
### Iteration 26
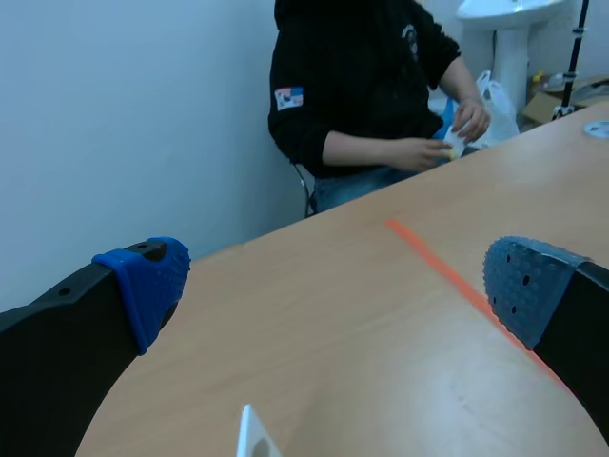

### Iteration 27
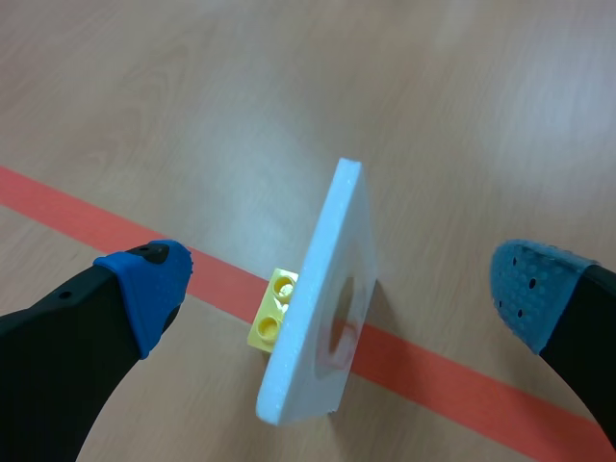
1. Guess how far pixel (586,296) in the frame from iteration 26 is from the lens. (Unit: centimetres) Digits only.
7.6
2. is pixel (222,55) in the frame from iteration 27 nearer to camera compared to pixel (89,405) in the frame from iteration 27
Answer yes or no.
no
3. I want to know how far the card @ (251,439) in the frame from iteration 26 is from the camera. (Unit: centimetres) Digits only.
28.2
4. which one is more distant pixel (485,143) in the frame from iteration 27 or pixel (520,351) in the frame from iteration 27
pixel (485,143) in the frame from iteration 27
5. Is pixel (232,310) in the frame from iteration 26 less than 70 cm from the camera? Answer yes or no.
yes
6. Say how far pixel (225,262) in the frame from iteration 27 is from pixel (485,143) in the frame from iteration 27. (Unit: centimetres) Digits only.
14.0
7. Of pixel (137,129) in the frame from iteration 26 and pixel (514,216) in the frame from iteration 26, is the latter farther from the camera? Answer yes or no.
no
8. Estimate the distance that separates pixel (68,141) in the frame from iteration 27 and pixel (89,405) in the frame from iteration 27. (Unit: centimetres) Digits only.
21.4
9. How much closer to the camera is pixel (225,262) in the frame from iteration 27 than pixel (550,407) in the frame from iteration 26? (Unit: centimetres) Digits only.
15.9
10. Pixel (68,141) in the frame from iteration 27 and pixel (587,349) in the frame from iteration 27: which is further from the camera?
pixel (68,141) in the frame from iteration 27
